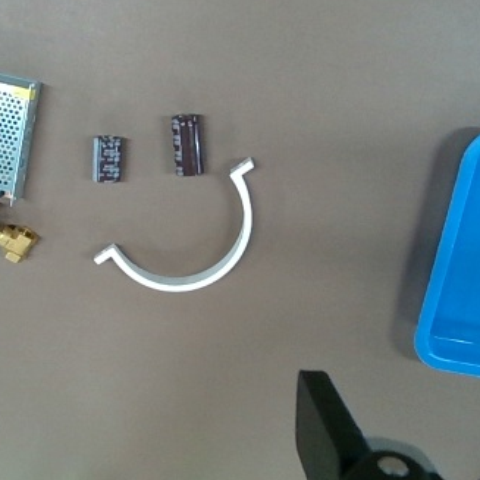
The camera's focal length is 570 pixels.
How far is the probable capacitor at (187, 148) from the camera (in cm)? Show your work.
Physical size ≈ 6.3 cm
Opposite edges: (185, 113), (190, 175)
Size in pixels = √((190 − 185)² + (175 − 113)²) = 62 px
Depth = focal length × physical size / size in pixels = 570 × 6.3 / 62 = 57.9 cm
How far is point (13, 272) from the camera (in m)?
0.649
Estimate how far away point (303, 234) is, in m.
0.618
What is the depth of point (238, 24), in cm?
57.6
